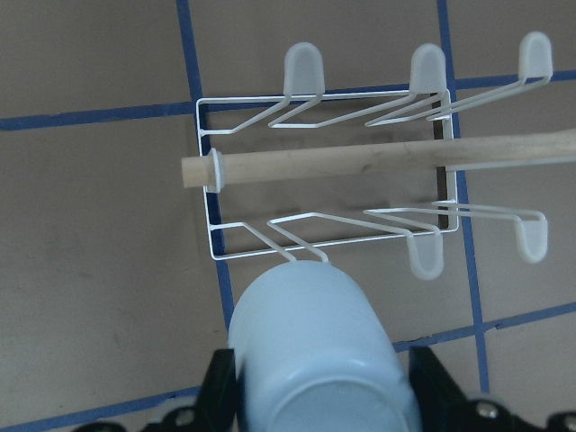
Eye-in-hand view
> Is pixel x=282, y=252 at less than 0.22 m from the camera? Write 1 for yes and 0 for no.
0
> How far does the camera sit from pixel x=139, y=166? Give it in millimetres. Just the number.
342
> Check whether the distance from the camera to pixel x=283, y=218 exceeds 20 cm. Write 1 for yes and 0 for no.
1
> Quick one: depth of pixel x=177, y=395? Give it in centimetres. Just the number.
35.5
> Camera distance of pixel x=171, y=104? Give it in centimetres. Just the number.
34.5
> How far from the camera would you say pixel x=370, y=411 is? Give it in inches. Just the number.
5.4
